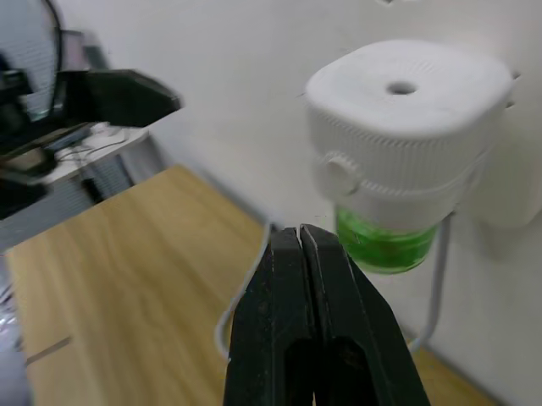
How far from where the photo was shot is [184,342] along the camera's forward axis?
1.177 feet

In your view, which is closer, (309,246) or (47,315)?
(309,246)

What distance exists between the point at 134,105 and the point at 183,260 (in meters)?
0.309

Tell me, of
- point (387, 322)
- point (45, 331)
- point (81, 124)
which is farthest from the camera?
point (45, 331)

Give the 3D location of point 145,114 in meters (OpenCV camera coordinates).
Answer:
(-0.071, -0.049, 0.186)

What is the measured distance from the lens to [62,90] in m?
0.172

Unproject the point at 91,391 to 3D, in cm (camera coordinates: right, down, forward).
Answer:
(-18.5, 19.7, 33.6)

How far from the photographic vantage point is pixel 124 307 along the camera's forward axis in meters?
0.412

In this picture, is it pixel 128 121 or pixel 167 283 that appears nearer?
pixel 128 121

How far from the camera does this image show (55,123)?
172mm

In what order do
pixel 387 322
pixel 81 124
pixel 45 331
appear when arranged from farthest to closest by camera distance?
pixel 45 331 → pixel 81 124 → pixel 387 322

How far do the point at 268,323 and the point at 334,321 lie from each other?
0.040 feet

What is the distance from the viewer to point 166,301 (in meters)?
0.407

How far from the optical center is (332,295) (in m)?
0.066

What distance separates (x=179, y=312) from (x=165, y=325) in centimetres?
2.0

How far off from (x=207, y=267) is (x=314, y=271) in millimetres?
385

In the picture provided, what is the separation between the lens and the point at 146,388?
32.8 cm

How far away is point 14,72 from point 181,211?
39.7cm

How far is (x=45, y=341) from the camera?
39.1cm

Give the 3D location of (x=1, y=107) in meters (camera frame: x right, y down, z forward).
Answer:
(-0.126, -0.043, 0.152)

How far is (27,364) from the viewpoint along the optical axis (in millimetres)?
370

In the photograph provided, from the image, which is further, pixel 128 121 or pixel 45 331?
pixel 45 331

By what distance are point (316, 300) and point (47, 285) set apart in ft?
1.731
